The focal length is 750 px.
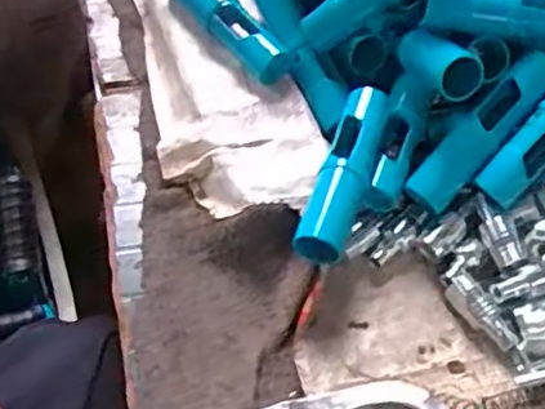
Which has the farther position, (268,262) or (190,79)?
(190,79)

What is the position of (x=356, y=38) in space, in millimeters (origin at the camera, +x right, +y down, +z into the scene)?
(58, -115, 520)

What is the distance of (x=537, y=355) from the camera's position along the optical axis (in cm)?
45.0

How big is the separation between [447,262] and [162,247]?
0.610 feet

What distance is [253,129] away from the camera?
501 mm

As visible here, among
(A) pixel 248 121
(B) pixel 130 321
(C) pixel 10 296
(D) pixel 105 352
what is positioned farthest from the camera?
(C) pixel 10 296

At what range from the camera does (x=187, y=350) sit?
44.4 cm

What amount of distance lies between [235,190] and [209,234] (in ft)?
0.112

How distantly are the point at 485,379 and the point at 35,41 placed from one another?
26.63 inches

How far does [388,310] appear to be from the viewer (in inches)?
18.76

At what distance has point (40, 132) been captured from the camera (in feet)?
3.497

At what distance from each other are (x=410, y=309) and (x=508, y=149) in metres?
0.119

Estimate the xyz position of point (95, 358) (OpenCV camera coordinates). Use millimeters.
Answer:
(-135, 117, 564)

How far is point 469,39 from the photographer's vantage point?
493 mm

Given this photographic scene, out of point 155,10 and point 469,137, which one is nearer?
point 469,137

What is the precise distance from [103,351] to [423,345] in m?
0.246

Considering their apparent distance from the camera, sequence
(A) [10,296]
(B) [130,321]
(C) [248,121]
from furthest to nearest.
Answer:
(A) [10,296] → (C) [248,121] → (B) [130,321]

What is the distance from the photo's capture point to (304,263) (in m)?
0.469

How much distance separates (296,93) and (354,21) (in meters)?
0.062

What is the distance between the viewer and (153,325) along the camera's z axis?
44.9 cm

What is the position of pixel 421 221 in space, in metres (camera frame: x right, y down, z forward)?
(0.099, 0.011, 0.497)

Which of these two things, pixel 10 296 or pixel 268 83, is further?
pixel 10 296

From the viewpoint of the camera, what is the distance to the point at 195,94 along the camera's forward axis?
51.8 cm
